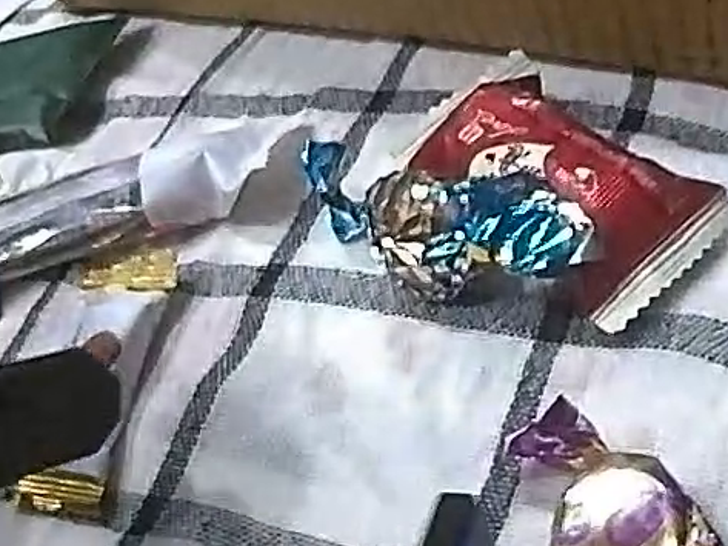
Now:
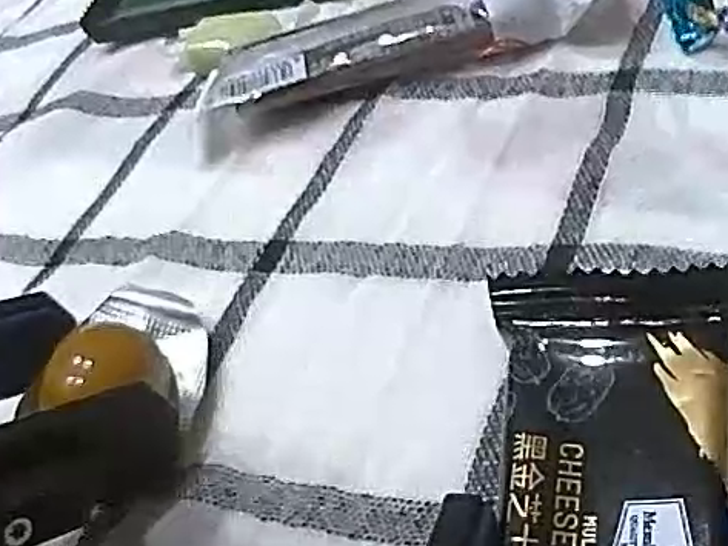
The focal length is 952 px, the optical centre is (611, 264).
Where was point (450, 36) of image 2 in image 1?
[109, 223]
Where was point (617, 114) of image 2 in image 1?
[248, 328]
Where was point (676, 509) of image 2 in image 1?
out of view
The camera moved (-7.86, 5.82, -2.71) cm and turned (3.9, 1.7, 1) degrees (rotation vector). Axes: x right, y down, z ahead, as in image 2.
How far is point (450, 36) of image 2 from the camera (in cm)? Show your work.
In image 1: (109, 223)
Lens distortion: too large to triangulate
Estimated depth ~ 21.1 cm
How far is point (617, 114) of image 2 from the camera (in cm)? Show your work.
In image 1: (248, 328)
Lens distortion: too large to triangulate
Estimated depth ~ 20.3 cm
